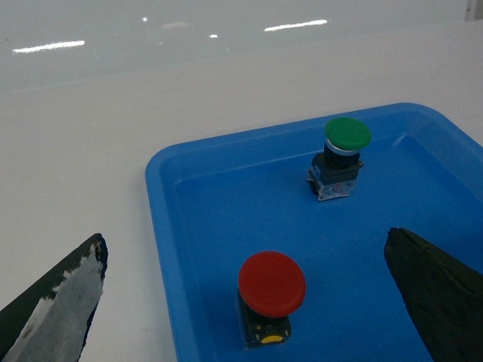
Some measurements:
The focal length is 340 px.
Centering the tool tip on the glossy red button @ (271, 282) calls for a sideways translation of 2.0 cm right.
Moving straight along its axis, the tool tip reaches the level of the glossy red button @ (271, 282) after 5.7 cm.
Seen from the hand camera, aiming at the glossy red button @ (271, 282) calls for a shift down.
